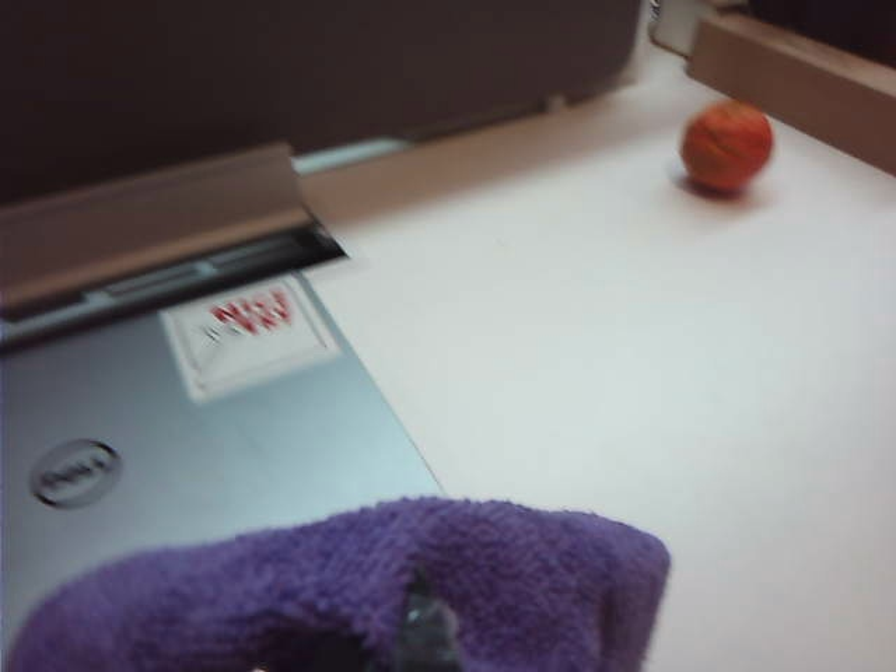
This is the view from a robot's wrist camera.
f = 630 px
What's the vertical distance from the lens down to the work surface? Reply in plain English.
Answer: The camera is at 30.0 centimetres.
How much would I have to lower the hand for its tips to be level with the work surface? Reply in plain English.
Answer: The tips are 20.8 centimetres up.
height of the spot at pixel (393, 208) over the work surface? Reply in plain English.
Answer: Its height is 0.0 centimetres.
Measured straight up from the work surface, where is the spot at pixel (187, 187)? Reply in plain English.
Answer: Its height is 4.1 centimetres.
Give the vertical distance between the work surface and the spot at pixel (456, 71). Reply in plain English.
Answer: Its height is 7.4 centimetres.
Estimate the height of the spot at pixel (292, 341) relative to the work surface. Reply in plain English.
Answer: It's 2.1 centimetres up.
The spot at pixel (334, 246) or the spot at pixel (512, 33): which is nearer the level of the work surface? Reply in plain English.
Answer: The spot at pixel (334, 246) is lower.
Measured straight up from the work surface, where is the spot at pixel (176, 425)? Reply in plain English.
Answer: Its height is 2.1 centimetres.
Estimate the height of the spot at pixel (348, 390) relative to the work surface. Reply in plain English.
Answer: Its height is 2.1 centimetres.
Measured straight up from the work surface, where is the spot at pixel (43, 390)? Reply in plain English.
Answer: Its height is 2.0 centimetres.
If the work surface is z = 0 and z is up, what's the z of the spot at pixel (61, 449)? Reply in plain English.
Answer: Its height is 2.1 centimetres.
